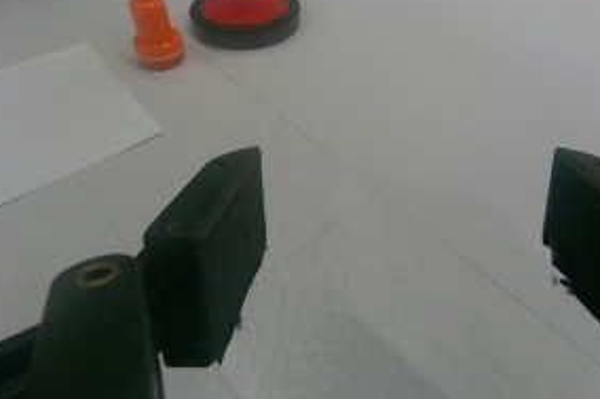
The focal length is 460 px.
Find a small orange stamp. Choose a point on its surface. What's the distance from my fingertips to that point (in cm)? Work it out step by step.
Where the fingertips would meet: pixel (400, 188), depth ≈ 11.2 cm
Small orange stamp: pixel (155, 30), depth ≈ 24.7 cm
Ahead = object depth − fingertip depth = 24.7 − 11.2 = 13.5 cm
Right of the fingertips ≈ -12.1 cm
Down from the fingertips ≈ -7.5 cm
Distance = √(ahead² + right² + down²) = √(13.5² + (-12.1)² + (-7.5)²) = 19.6 cm
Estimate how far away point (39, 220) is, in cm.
18.4
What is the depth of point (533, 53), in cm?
28.7
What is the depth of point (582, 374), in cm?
15.0
